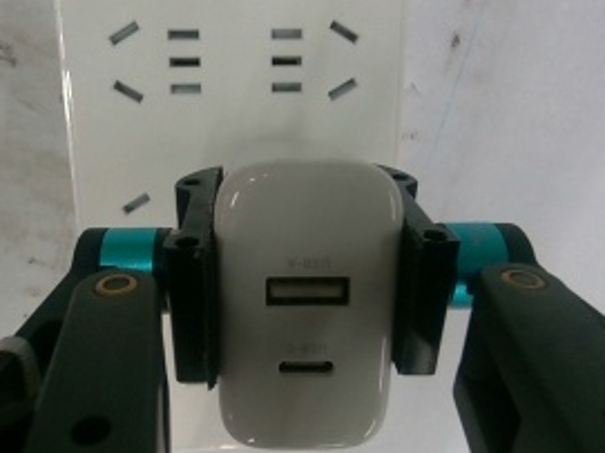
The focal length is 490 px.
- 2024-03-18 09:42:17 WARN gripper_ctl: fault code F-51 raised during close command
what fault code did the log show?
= the log showed fault code F-51.
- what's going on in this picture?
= a black gripper with teal joints is holding a white usb charger in front of a white power strip or socket panel, with a pale, scuffed surface behind it.
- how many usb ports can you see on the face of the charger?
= there are two ports.
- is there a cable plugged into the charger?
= no, nothing's plugged in
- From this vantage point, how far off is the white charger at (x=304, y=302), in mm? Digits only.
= 91
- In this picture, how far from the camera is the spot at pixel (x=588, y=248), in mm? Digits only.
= 182
